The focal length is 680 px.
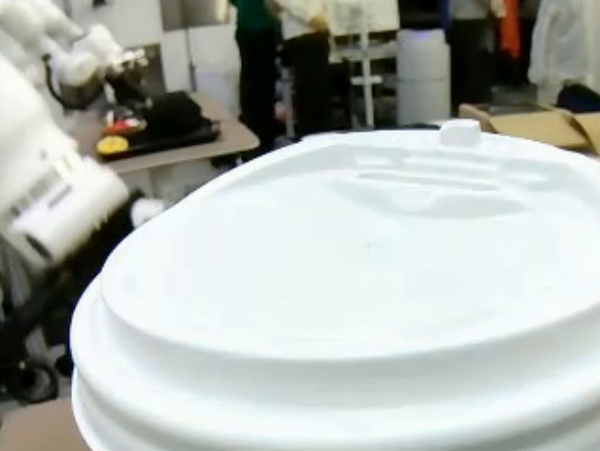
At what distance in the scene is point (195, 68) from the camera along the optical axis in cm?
630.4

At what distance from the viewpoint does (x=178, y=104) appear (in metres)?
2.10

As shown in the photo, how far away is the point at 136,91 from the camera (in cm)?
217.1

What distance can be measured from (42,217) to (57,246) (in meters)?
0.02

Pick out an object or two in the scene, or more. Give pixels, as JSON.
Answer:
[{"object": "cup", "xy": [393, 414]}]

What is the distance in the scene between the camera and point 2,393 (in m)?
2.35

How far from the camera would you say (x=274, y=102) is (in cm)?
505.8

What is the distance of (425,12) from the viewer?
22.099ft

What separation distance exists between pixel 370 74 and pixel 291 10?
1.29 metres

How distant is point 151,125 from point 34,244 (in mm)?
1718

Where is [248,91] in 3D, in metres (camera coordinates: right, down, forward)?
(-0.390, -0.989, 5.018)

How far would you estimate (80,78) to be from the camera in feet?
6.90

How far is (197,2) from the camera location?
6196mm

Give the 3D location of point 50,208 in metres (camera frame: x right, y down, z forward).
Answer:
(-0.162, -0.014, 0.429)
